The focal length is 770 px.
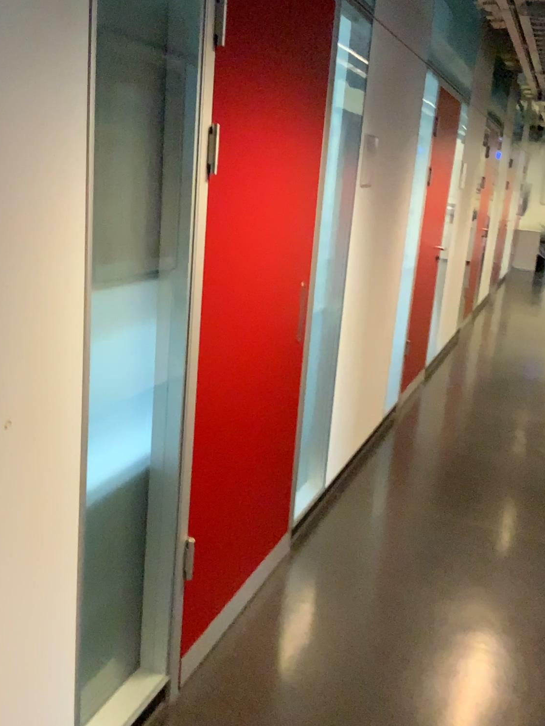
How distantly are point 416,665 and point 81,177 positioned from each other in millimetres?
1890

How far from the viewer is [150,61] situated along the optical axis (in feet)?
6.04

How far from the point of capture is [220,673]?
2.41 metres

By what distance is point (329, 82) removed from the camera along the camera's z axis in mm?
2840

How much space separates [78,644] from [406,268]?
3.43 m

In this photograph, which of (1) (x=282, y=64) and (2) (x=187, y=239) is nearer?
(2) (x=187, y=239)

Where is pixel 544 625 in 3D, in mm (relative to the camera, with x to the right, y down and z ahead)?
(989, 955, 2802)

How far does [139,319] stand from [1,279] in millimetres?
710

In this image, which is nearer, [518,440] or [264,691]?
[264,691]

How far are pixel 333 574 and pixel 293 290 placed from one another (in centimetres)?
114

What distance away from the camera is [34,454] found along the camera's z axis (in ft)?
4.79

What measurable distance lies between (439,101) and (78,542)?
4057 millimetres

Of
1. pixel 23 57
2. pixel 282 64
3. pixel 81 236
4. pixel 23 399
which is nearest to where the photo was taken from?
pixel 23 57

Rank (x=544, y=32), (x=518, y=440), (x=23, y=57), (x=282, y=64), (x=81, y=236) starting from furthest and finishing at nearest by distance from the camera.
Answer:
1. (x=518, y=440)
2. (x=544, y=32)
3. (x=282, y=64)
4. (x=81, y=236)
5. (x=23, y=57)

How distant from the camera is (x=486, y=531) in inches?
139

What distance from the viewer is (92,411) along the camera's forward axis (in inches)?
66.4

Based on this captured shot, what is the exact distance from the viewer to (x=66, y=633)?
1.66m

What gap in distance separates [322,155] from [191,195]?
109 centimetres

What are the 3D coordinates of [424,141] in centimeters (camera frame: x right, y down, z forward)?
(91, -133, 461)

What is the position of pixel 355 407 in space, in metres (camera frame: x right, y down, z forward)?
(0.43, 0.23, 4.02)

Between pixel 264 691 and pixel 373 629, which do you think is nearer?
pixel 264 691

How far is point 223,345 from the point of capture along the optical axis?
7.42 feet

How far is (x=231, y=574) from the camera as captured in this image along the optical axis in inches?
103
